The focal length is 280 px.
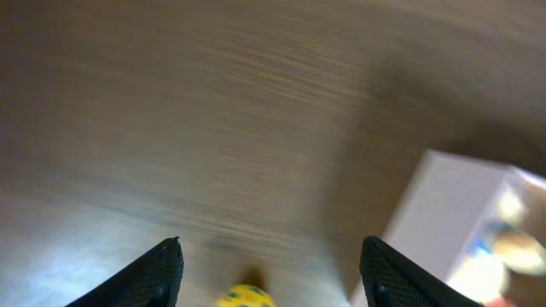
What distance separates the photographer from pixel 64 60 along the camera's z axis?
285 mm

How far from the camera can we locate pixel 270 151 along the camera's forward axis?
11.15 inches

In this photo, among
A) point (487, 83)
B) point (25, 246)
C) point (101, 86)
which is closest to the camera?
point (487, 83)

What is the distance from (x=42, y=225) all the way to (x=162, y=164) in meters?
0.159

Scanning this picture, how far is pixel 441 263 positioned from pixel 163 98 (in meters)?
0.289

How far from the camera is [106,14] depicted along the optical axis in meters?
0.277

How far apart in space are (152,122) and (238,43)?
120mm

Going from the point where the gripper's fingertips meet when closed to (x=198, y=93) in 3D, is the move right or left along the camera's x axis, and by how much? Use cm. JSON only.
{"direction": "left", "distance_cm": 7.6}

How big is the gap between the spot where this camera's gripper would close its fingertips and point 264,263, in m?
0.219

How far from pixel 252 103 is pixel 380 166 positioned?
143 millimetres

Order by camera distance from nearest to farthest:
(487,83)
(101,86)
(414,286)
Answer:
(414,286) → (487,83) → (101,86)

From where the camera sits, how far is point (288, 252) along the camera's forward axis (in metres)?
0.295

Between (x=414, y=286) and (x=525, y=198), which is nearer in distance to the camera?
(x=414, y=286)

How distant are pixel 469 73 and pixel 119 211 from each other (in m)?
0.385

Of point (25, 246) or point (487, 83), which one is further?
point (25, 246)

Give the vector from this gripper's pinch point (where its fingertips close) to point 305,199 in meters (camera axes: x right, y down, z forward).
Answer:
(0.034, 0.014, 0.192)

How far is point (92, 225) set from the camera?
303 millimetres

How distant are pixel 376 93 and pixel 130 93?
0.249 metres

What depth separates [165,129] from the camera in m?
0.287

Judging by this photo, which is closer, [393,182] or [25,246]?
[393,182]

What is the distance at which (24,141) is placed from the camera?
0.297 meters

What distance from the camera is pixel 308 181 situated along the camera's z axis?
11.20 inches

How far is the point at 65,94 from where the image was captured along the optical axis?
28.9 centimetres

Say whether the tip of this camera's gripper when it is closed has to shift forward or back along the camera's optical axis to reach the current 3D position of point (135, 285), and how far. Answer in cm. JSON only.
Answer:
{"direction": "back", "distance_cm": 3.1}

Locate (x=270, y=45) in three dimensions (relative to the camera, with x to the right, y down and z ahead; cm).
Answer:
(-0.4, -10.7, 27.2)

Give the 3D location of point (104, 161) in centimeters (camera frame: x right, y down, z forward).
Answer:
(-18.1, 0.8, 29.4)

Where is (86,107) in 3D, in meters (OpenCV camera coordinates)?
(-0.197, -0.049, 0.289)
